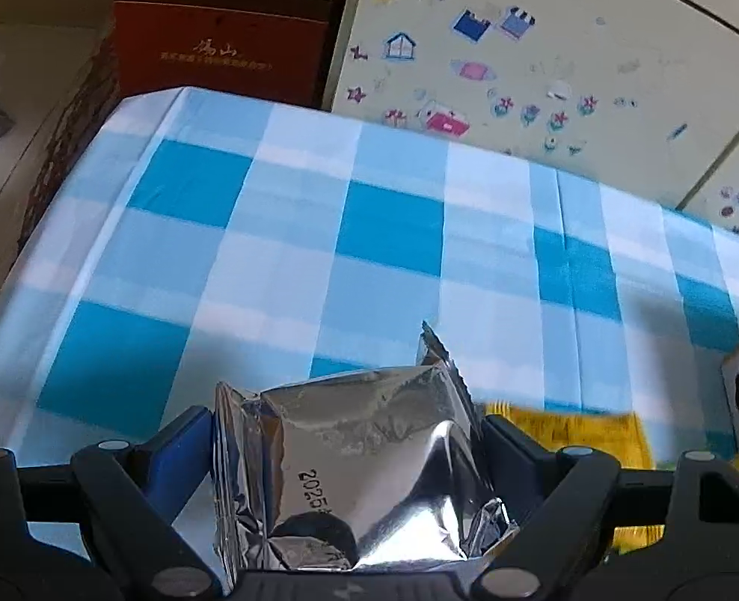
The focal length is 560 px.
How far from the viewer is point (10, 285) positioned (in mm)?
224

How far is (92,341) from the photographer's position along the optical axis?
8.52 inches

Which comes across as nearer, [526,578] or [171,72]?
[526,578]

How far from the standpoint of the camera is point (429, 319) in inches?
10.28

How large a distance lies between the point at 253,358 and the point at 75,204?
12.5cm

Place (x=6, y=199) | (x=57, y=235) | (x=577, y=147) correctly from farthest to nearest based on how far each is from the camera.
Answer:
1. (x=6, y=199)
2. (x=577, y=147)
3. (x=57, y=235)

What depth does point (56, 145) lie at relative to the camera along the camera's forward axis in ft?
1.879

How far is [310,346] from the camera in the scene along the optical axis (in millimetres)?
240

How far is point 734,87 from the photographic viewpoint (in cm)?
27.2

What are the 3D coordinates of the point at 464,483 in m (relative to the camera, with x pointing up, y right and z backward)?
(-0.042, 0.022, -0.123)

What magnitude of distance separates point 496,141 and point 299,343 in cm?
18.9

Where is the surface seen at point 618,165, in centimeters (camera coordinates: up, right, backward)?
(9.0, 16.8, -33.8)

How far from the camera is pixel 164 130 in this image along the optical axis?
0.290m

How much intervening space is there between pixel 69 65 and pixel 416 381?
2.659 feet

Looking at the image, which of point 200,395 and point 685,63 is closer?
point 200,395

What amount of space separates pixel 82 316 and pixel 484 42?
0.816 ft

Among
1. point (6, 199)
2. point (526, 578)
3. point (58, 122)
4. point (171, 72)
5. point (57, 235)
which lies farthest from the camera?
point (58, 122)

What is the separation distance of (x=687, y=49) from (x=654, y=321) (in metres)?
0.162

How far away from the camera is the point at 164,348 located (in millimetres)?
223

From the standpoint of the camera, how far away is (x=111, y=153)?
273 mm

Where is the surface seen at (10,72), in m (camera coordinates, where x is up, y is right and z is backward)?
(0.343, -0.539, -0.659)

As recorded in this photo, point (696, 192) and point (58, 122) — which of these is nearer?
point (696, 192)

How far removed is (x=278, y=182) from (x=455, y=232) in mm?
97
